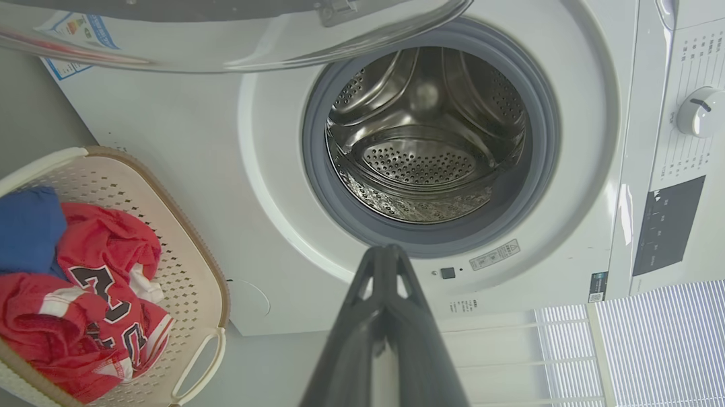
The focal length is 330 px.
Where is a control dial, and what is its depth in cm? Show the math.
Position in the image: (705, 109)
Endpoints: (697, 137), (710, 87)
Size in pixels = √((710 − 697)² + (137 − 87)²) = 52 px
Actual size ≈ 5.7 cm
Depth = focal length × actual size ÷ size in pixels = 330 × 5.7 ÷ 52 = 36.2 cm
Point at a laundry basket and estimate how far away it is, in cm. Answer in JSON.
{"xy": [94, 175], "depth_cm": 39.5}
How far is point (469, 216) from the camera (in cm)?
53.9
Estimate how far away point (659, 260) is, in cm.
50.7
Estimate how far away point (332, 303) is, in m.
0.608
